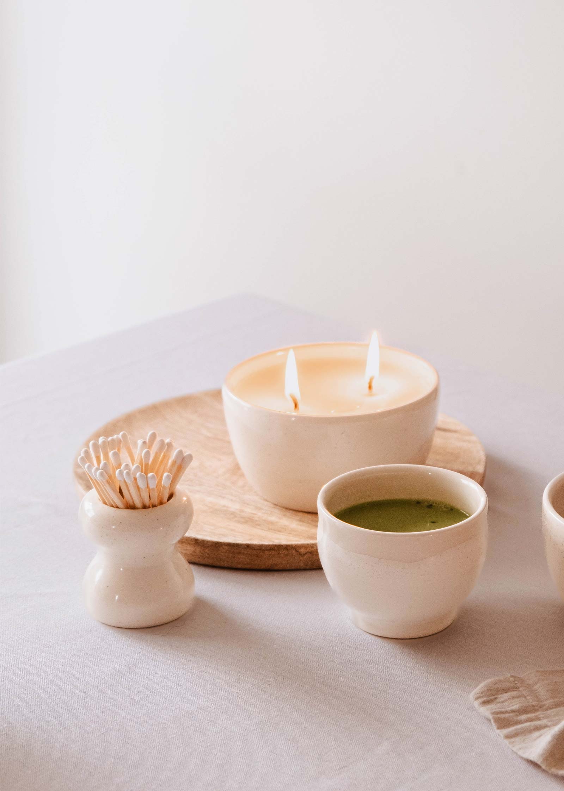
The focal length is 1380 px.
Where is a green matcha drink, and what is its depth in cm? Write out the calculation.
Location: (402, 516)
Edges: (335, 514), (466, 514)
Size in pixels = 466 - 335 = 131 px
Physical size ≈ 7.1 cm
Depth = focal length × physical size / size in pixels = 1380 × 7.1 / 131 = 74.8 cm
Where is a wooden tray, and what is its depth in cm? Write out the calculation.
Location: (233, 497)
Edges: (74, 475), (480, 481)
Size in pixels = √((480 - 74)² + (481 - 475)²) = 406 px
Physical size ≈ 25.2 cm
Depth = focal length × physical size / size in pixels = 1380 × 25.2 / 406 = 85.7 cm
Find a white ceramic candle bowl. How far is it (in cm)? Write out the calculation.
Location: (324, 438)
Edges: (232, 443), (436, 411)
Size in pixels = √((436 - 232)² + (443 - 411)²) = 206 px
Physical size ≈ 12.3 cm
Depth = focal length × physical size / size in pixels = 1380 × 12.3 / 206 = 82.4 cm
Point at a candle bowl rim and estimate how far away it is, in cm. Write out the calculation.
Location: (341, 413)
Edges: (223, 384), (439, 384)
Size in pixels = 439 - 223 = 216 px
Physical size ≈ 12.7 cm
Depth = focal length × physical size / size in pixels = 1380 × 12.7 / 216 = 81.1 cm
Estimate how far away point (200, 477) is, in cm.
88.2
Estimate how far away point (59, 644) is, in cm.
73.2
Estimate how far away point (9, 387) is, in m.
1.05
